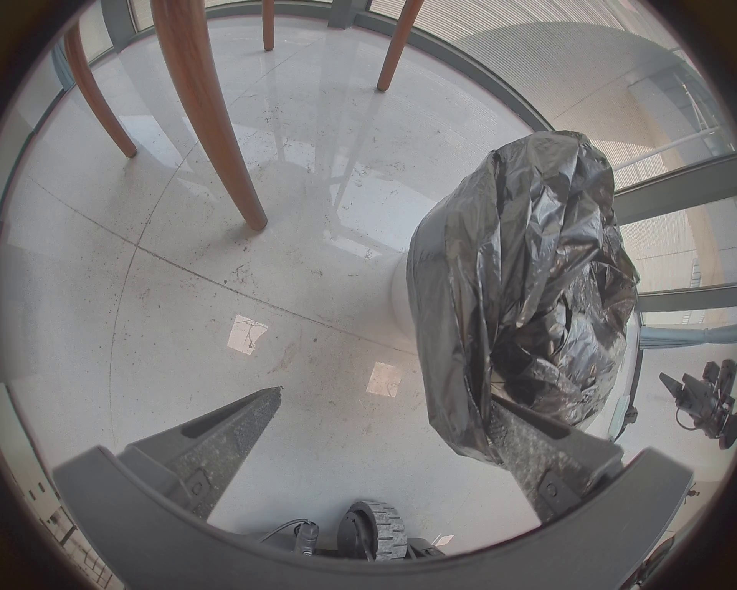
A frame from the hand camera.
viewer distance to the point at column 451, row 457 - 33 cm
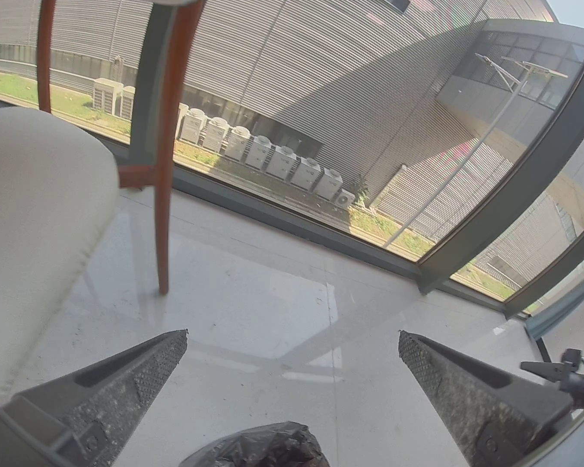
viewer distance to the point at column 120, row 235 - 58 cm
